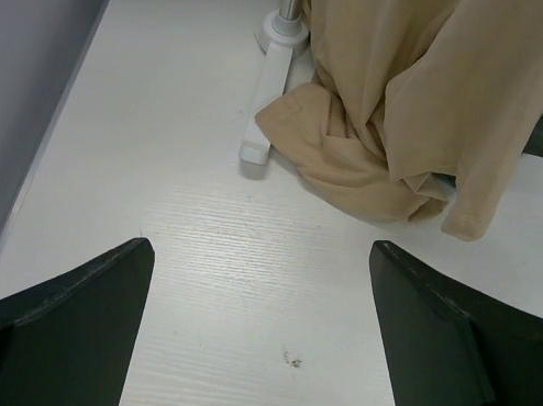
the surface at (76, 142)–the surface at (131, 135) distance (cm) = 6
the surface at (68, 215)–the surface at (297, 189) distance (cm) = 23
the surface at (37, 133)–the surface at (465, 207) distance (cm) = 45
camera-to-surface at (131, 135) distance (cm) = 46
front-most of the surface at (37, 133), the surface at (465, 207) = surface at (465, 207)
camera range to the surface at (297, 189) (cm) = 45
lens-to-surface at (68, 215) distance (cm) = 42
